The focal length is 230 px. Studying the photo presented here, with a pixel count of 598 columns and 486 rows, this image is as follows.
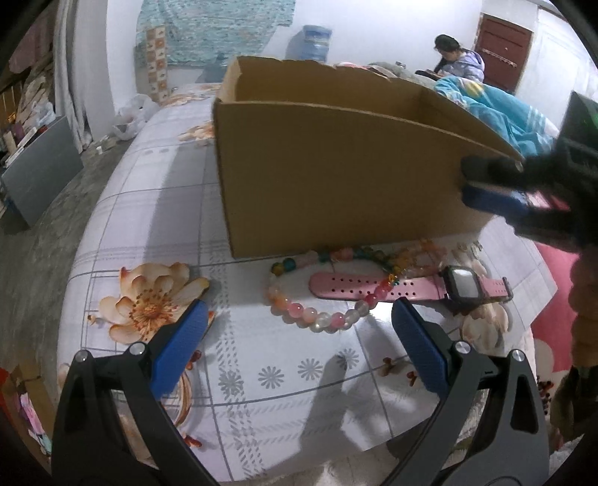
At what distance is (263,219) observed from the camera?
0.142 meters

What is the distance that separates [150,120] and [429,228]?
47.2 centimetres

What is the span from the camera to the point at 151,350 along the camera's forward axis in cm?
6.5

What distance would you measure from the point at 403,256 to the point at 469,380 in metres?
0.144

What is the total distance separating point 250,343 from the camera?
5.14 inches

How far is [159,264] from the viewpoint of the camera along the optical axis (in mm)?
153

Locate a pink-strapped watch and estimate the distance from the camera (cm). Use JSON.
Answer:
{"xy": [411, 288], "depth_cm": 16.9}

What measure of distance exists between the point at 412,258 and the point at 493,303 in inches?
4.46

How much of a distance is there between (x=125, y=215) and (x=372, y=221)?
0.225 meters

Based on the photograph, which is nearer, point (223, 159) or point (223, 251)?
point (223, 159)

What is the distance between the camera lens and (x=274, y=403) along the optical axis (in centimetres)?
10.8

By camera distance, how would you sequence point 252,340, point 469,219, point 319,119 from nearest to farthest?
point 319,119 → point 252,340 → point 469,219

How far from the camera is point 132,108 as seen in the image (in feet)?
3.699

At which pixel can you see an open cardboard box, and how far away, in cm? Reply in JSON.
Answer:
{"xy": [336, 175], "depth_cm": 12.5}

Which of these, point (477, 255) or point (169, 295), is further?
point (477, 255)

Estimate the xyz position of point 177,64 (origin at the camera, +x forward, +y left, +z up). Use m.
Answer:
(1.330, 1.063, 1.509)

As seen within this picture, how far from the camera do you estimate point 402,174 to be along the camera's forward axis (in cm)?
13.3

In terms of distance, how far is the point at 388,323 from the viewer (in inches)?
5.88

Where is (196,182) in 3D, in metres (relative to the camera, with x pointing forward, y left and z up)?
(0.217, 0.109, 0.059)
